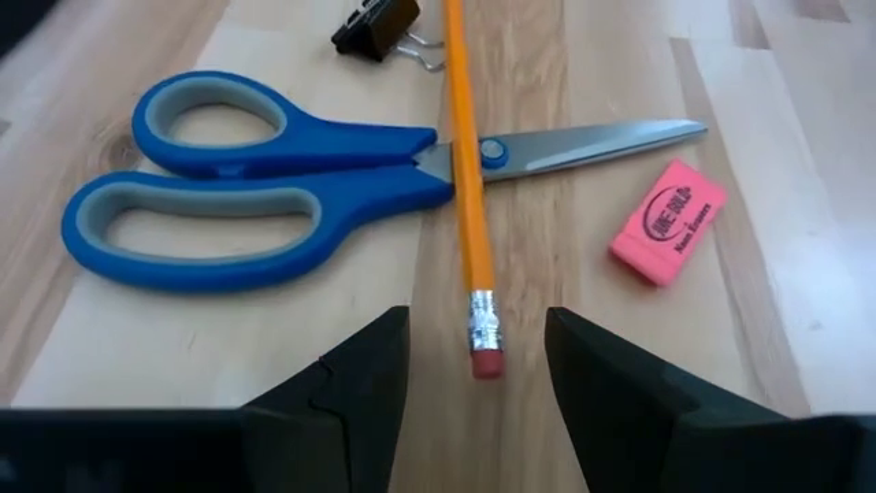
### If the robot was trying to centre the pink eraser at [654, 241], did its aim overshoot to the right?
no

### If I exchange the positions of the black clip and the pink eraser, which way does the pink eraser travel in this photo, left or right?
left

